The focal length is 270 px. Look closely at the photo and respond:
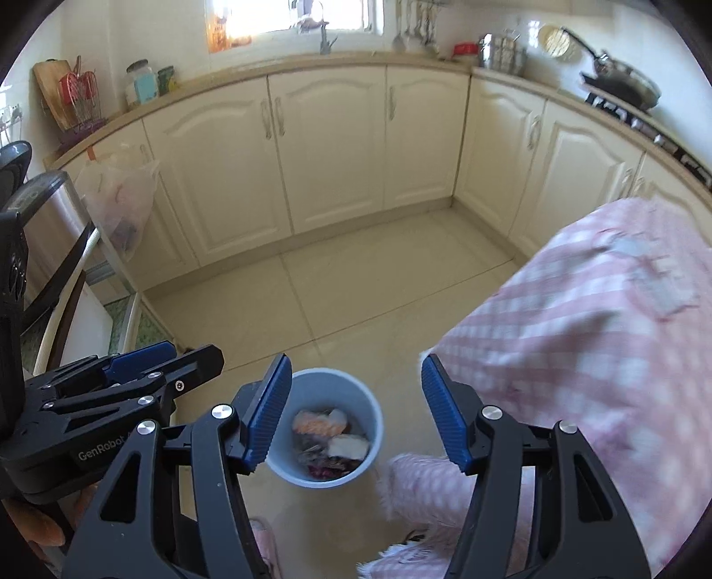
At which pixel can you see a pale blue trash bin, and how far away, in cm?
[372, 403], 48.8 cm

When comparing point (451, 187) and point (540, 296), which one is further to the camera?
point (451, 187)

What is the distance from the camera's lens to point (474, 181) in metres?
1.169

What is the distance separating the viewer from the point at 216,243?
39.45 inches

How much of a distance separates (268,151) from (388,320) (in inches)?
28.61

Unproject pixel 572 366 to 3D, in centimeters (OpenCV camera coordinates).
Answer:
(12.9, 4.6, 12.1)

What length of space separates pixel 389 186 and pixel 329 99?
1.610 ft

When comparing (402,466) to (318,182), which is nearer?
(402,466)

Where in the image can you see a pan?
[624,80]

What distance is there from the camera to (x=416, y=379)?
79.4 centimetres

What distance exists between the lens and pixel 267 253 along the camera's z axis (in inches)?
45.26

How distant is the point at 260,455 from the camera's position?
0.230ft

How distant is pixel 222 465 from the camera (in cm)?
5.3

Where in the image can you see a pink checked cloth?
(601, 334)

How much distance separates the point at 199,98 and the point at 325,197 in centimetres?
63.8

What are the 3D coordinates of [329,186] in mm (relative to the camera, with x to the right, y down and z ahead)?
(-103, -412, 1046)

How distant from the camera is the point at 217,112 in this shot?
0.656 meters

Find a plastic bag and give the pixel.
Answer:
[120, 201]

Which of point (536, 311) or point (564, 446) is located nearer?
point (564, 446)

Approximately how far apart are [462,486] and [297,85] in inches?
40.04

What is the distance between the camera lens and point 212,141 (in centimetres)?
72.2
